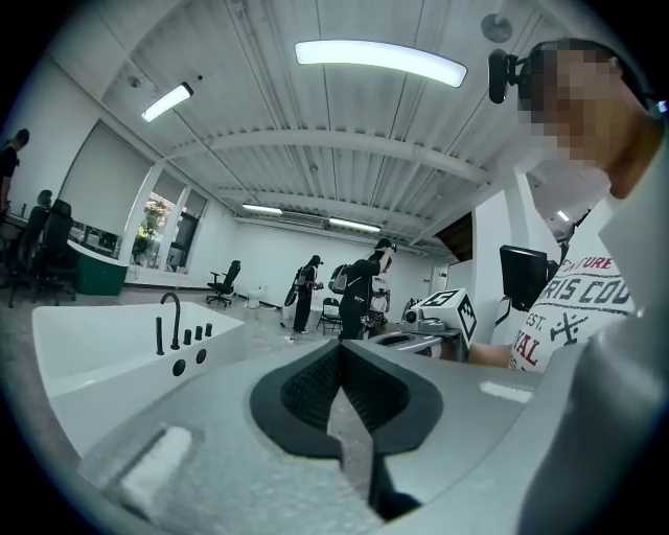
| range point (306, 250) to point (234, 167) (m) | 2.73 |
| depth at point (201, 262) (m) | 3.56 |
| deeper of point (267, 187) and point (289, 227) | point (289, 227) |
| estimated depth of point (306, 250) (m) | 4.45 |
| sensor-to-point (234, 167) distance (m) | 2.58 |
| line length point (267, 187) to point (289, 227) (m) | 1.37 |
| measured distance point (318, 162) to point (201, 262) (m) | 4.02 |
